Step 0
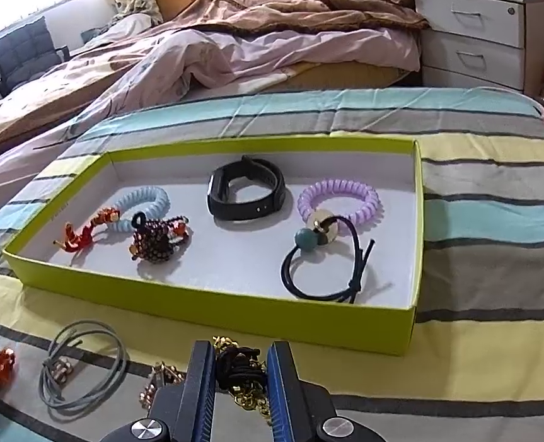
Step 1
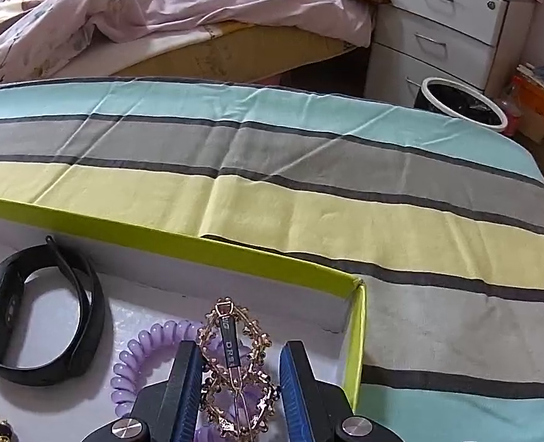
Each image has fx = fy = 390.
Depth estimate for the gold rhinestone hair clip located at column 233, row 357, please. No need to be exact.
Close to 12 centimeters.
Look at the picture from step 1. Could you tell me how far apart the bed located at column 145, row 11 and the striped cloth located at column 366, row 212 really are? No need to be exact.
About 74 centimeters.
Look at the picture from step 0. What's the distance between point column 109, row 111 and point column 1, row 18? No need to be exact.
roughly 244 centimeters
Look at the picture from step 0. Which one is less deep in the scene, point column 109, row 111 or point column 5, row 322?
Point column 5, row 322, I think.
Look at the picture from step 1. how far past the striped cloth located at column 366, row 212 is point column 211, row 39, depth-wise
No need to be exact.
Around 59 centimeters, I think.
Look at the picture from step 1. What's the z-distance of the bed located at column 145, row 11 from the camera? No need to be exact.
The depth is 71 centimeters.
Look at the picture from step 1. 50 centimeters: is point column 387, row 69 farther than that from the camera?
yes
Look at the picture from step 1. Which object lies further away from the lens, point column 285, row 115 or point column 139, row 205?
Point column 285, row 115.
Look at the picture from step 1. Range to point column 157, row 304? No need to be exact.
Its depth is about 15 centimeters.
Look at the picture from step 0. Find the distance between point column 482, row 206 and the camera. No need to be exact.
Somewhere near 24 centimeters.
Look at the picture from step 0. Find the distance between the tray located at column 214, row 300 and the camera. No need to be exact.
That's 18 centimeters.
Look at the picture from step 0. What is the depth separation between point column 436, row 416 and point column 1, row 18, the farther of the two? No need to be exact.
Looks like 190 centimeters.
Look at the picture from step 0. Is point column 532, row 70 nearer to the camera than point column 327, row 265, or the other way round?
That would be point column 327, row 265.
